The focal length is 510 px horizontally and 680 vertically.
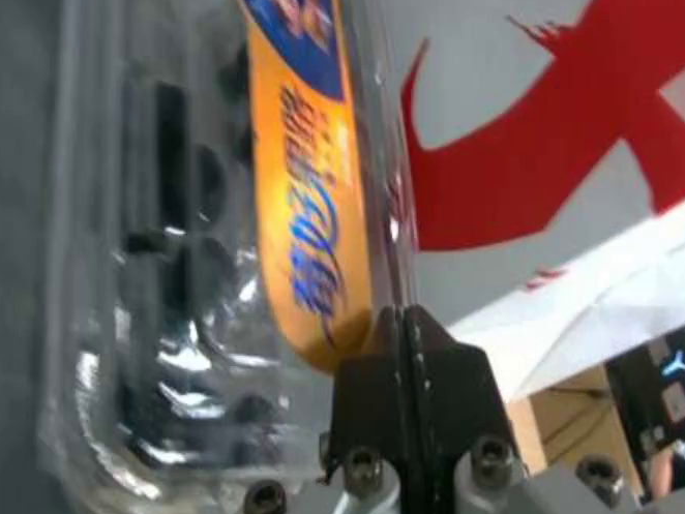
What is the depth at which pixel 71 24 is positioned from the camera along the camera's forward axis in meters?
0.135

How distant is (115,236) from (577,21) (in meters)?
0.223

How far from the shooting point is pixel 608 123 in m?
0.231

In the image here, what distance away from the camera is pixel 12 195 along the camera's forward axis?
0.350 feet

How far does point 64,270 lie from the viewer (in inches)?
4.39

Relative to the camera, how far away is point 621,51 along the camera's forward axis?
0.762 feet

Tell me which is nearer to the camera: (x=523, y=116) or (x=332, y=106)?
(x=332, y=106)

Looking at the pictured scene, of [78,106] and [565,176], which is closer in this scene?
[78,106]

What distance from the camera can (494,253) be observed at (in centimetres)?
24.9

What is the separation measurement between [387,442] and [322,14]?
3.91 inches

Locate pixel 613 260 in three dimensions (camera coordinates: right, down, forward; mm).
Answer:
(133, 1, 244)

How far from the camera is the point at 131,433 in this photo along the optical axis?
0.373ft

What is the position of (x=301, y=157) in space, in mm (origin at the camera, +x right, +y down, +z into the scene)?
(-11, -19, 137)

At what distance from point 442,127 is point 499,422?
0.620ft

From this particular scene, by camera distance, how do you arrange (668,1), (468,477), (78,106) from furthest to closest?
1. (668,1)
2. (78,106)
3. (468,477)

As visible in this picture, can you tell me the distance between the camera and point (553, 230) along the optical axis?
0.776 ft

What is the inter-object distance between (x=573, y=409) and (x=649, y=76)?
129.5 cm

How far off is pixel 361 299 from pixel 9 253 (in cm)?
8.3

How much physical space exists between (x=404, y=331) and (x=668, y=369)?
5.144ft

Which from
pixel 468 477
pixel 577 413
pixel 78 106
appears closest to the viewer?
pixel 468 477

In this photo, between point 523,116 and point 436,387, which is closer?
point 436,387

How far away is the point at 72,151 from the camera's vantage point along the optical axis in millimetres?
123

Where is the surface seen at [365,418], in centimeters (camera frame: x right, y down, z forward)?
(0.5, 2.7, 10.9)
